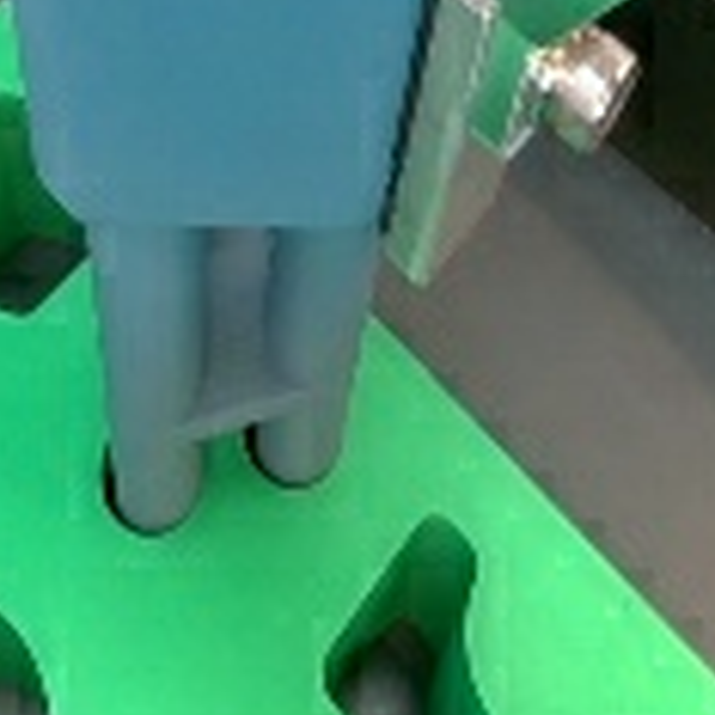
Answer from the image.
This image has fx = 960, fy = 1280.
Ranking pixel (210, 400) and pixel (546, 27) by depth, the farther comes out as pixel (210, 400).
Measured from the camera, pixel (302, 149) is 5.3 inches away.
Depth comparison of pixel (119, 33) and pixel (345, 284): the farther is pixel (345, 284).
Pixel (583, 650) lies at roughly 7.9 inches from the camera.
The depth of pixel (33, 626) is 7.4 inches.
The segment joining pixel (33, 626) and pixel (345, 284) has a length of 3.2 inches.
